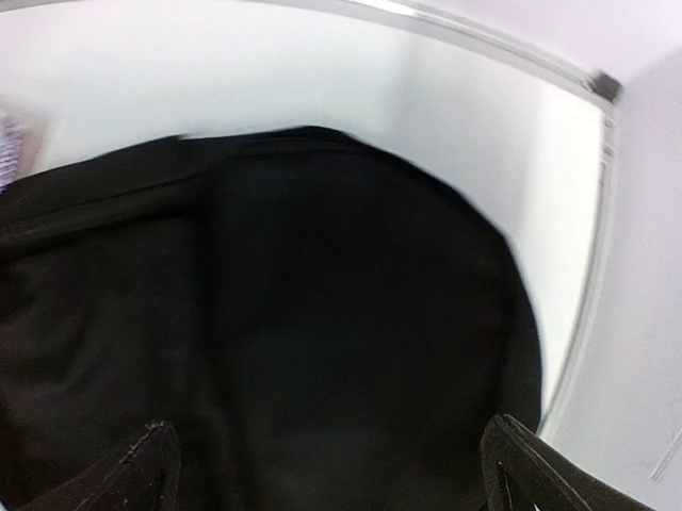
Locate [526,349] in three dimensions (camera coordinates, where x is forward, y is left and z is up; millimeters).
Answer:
(232, -138, -67)

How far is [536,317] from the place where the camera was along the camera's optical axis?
0.772 feet

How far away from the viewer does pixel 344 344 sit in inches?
8.97

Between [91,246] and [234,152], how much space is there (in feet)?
0.403

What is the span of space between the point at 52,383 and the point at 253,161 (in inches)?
8.90

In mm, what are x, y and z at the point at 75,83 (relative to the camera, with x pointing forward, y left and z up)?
(240, 225, 150)

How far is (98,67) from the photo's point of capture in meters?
0.241

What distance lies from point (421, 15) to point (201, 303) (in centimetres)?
27.8

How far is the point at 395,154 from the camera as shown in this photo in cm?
24.1

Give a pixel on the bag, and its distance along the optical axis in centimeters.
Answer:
(321, 319), 22.8 centimeters

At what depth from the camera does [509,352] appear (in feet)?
0.762

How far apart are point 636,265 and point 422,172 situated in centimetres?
18.0

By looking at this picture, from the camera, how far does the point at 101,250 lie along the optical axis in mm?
222

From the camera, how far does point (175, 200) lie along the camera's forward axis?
226mm

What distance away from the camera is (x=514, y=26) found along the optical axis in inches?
9.73
